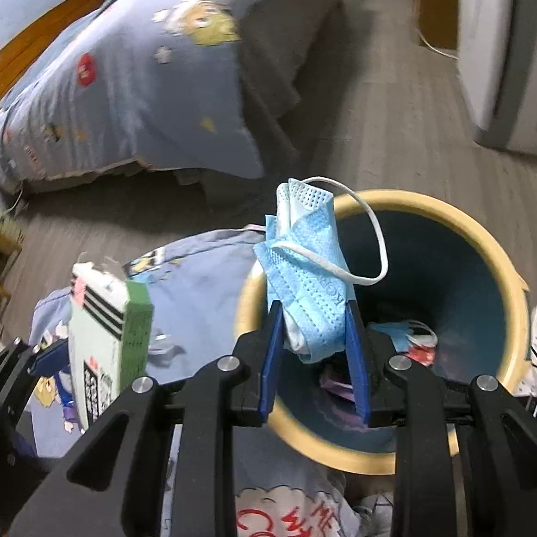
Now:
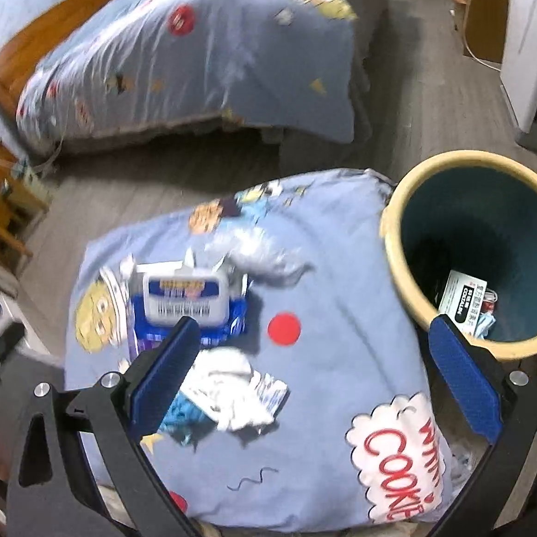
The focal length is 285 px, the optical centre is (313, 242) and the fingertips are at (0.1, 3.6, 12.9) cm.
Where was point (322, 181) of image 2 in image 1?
[199, 247]
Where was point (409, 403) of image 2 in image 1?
[267, 495]
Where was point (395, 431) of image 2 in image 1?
[262, 513]
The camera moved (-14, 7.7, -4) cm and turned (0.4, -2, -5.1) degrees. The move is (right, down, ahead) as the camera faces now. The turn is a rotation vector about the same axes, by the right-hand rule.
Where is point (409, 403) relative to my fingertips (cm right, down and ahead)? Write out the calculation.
Same point in image 1: (267, 495)
Lens distortion: too large to triangulate
Depth ~ 21.6 cm
Right of the camera ~ 8.6 cm
Down from the camera ~ 14.6 cm
Offset = (right, down, depth) - fingertips = (8.6, 14.6, 21.6) - (0.1, 3.6, 12.9) = (8.5, 11.0, 8.7) cm
Between the fingers? no
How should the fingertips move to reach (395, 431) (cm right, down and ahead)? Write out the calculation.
Same point in image 1: (262, 513)
Lens distortion: too large to triangulate
Depth ~ 21.0 cm
Right of the camera ~ 7.4 cm
Down from the camera ~ 17.2 cm
Offset = (right, down, depth) - fingertips = (7.4, 17.2, 21.0) - (0.1, 3.6, 12.9) = (7.3, 13.6, 8.1) cm
Between the fingers? no
